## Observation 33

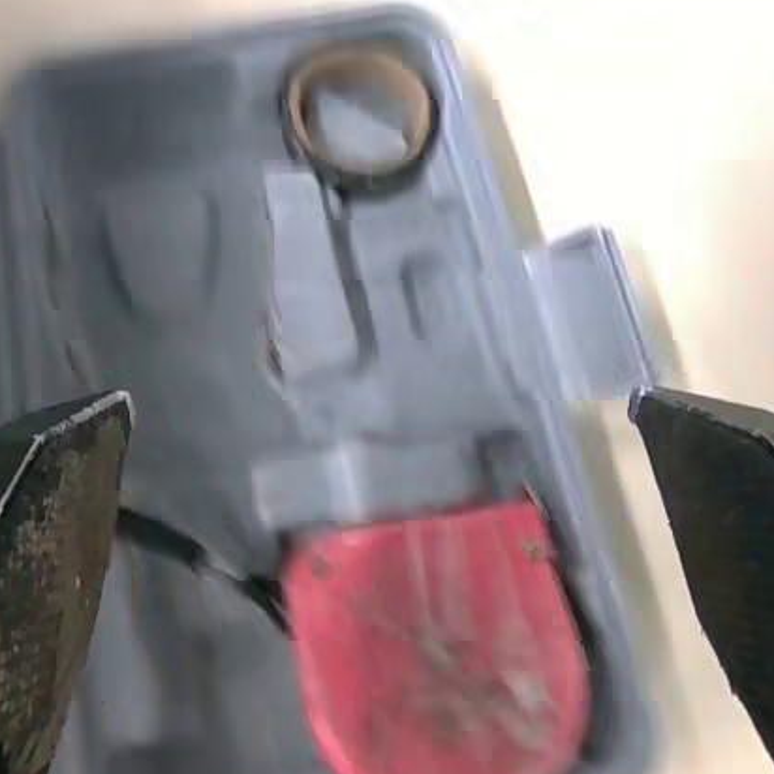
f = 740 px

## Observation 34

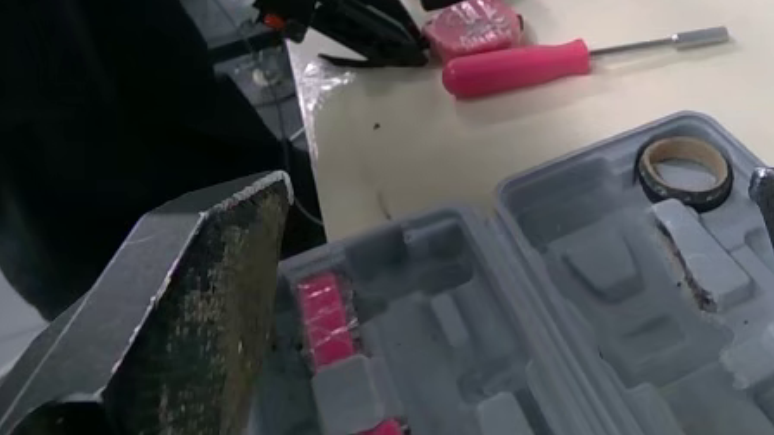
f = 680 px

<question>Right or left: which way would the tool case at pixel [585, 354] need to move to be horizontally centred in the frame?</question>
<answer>Left.</answer>
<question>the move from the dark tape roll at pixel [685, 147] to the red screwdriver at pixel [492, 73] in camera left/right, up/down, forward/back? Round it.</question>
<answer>Left by 9 cm; up by 4 cm; forward by 7 cm.</answer>
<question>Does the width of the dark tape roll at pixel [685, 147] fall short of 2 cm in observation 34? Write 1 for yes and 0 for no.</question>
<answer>0</answer>
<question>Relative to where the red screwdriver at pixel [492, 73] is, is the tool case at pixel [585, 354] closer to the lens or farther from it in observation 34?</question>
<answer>Closer.</answer>
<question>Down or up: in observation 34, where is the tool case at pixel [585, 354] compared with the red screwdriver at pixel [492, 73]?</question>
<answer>Down.</answer>
